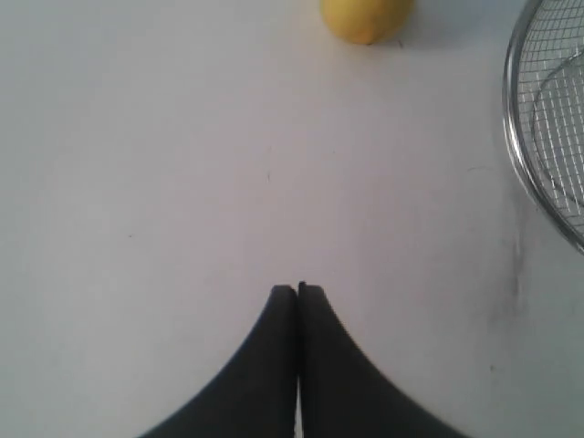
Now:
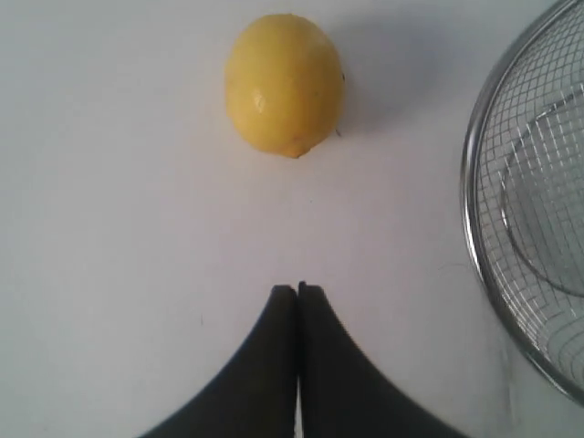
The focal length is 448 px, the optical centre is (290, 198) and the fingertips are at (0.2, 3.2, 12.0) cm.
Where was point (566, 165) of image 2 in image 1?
out of view
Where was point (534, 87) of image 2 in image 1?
[570, 25]
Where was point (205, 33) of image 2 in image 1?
out of view
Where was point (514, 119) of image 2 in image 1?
[550, 50]
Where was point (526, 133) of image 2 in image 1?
[559, 68]
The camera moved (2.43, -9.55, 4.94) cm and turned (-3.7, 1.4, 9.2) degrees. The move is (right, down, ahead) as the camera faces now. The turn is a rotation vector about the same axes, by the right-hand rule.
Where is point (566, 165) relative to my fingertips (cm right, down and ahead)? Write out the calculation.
Match in image 1: out of view, so can't triangulate
Estimated depth: about 24.3 cm
Right of the camera: about 14.8 cm
Down from the camera: about -1.8 cm
Offset = (right, down, depth) - fingertips = (14.8, -1.8, 24.3) - (0.2, 3.2, 12.0) = (14.6, -5.0, 12.3) cm
Would the fingertips close on that exact spot? no
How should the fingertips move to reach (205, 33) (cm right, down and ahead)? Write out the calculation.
Match in image 1: out of view, so can't triangulate
Estimated depth: about 25.0 cm
Right of the camera = (x - centre x) * depth / focal length = (205 - 290) * 25.0 / 448 = -4.7 cm
Down from the camera = (y - centre y) * depth / focal length = (33 - 198) * 25.0 / 448 = -9.2 cm
Offset = (right, down, depth) - fingertips = (-4.7, -9.2, 25.0) - (0.2, 3.2, 12.0) = (-4.9, -12.4, 13.0) cm
Would the fingertips close on that exact spot? no
